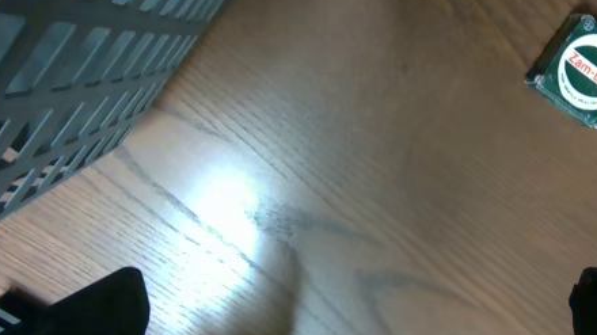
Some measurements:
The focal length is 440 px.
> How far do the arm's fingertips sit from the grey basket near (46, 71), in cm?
12.9
